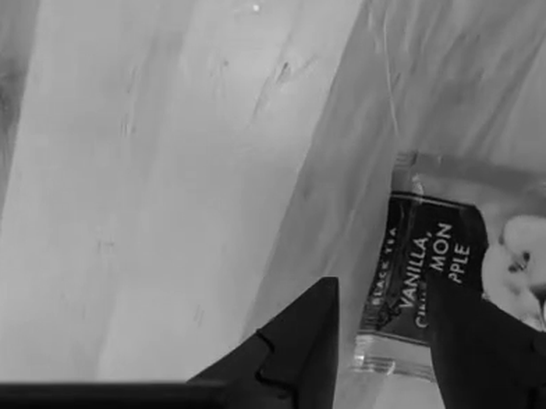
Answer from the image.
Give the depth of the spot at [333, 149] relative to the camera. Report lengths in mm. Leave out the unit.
126

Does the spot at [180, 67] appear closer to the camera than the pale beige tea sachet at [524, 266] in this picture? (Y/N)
N.

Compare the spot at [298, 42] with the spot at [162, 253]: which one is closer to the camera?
spot at [298, 42]

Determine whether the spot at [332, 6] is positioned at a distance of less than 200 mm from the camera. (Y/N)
Y.

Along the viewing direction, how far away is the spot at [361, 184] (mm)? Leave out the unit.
125

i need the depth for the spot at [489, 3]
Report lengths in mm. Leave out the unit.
107

